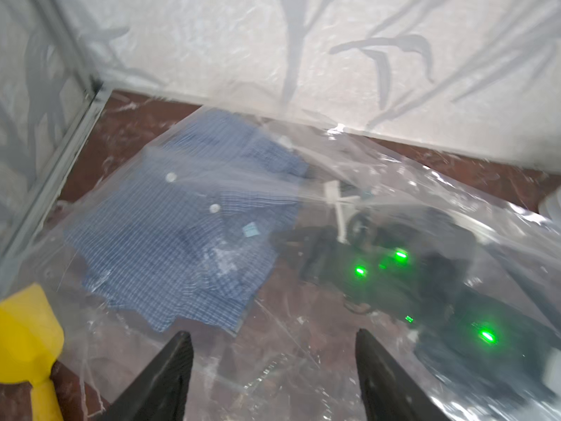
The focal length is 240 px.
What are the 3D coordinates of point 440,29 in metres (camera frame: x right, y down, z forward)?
(0.261, -0.277, 0.387)

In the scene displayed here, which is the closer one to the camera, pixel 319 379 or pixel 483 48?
pixel 319 379

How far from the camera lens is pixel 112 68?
44.0cm

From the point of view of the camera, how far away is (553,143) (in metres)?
0.57

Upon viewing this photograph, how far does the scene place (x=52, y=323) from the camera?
0.27 metres

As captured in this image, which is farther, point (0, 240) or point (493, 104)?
point (493, 104)

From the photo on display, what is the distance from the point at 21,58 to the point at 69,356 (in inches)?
15.56

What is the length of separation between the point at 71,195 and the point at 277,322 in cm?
34.7

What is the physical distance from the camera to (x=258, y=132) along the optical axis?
1.506 ft

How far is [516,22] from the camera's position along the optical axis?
1.239 ft

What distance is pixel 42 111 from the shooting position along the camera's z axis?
14.69 inches

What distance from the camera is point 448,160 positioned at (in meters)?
0.55

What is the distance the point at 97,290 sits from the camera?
29.6cm

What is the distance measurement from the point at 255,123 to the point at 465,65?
39.8cm

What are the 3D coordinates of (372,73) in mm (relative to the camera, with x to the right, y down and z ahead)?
(173, -243, 447)

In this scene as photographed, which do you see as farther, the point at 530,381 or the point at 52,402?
the point at 52,402

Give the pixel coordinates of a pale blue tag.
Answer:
(250, 230)

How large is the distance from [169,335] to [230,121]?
13.91 inches
